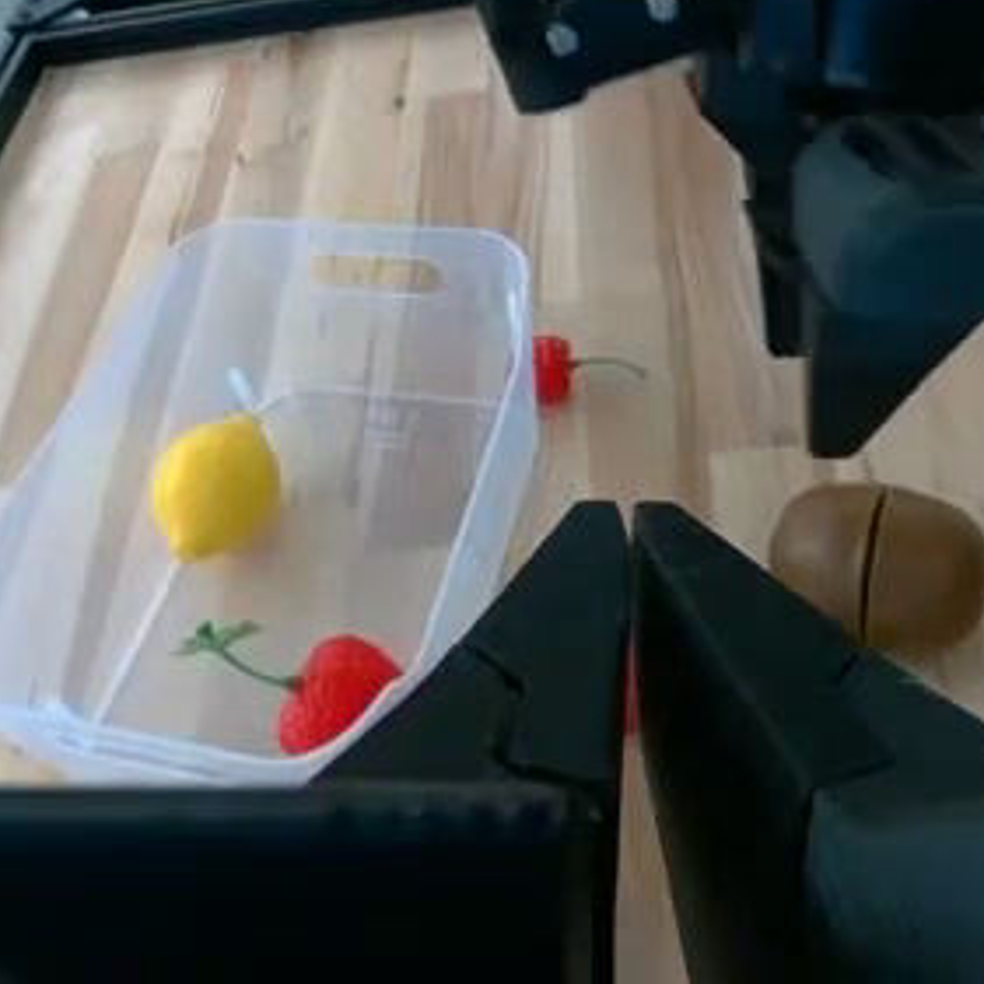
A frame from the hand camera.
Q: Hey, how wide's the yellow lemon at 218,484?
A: 1.8 inches
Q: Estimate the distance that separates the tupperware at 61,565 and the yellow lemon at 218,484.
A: 2.9 inches
